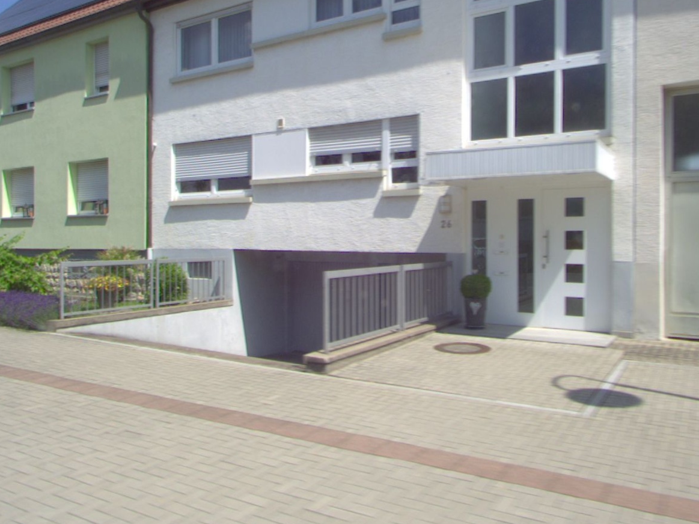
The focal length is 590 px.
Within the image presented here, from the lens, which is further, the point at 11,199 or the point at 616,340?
the point at 11,199

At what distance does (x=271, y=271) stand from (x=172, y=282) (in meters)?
2.62

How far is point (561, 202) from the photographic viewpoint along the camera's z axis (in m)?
9.11

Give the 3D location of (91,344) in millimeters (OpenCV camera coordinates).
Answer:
(-3627, 1107, 8309)

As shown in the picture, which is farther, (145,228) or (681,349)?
(145,228)

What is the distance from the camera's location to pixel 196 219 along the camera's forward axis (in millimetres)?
13242

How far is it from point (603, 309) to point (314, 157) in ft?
19.3

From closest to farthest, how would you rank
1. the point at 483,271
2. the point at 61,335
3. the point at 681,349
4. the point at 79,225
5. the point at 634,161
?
the point at 681,349 → the point at 634,161 → the point at 61,335 → the point at 483,271 → the point at 79,225

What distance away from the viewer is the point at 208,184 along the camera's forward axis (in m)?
15.2

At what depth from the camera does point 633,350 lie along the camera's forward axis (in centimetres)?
776

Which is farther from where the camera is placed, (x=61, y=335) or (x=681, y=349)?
(x=61, y=335)

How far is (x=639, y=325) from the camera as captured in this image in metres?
8.50

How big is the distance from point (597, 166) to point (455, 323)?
339 cm

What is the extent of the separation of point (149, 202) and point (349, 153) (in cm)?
562

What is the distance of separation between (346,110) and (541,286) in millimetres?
4686

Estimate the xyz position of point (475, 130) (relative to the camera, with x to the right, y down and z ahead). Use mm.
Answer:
(2167, -2175, 10097)

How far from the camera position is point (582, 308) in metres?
9.02

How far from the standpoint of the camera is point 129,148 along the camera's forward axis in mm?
14260

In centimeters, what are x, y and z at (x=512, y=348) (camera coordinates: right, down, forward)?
(216, 109, 790)

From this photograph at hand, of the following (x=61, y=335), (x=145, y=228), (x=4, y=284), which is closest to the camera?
(x=61, y=335)

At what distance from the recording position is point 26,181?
17.2 meters

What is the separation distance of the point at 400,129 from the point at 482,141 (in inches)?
60.7

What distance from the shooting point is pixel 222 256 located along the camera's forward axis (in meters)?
12.8
